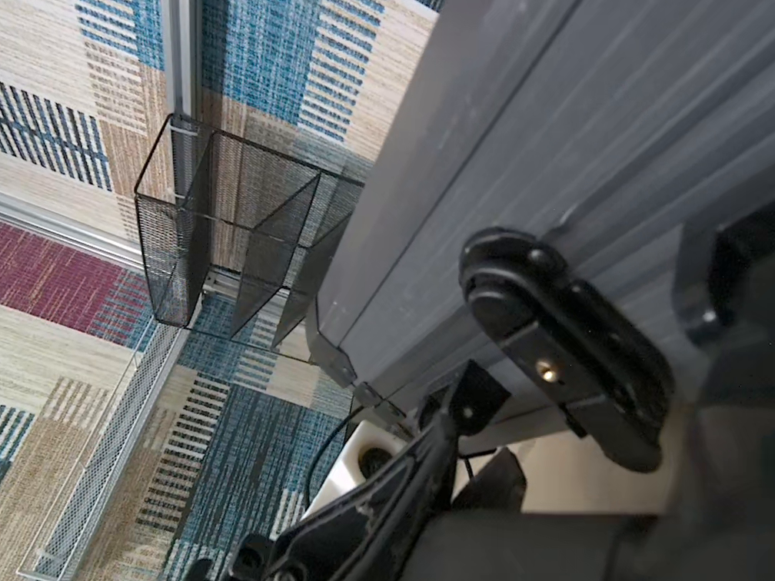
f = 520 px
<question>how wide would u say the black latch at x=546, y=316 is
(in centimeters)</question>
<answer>2.3 centimeters</answer>
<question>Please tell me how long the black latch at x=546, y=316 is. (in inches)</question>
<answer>2.4 inches</answer>
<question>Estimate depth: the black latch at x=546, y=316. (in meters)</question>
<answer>0.106 meters</answer>
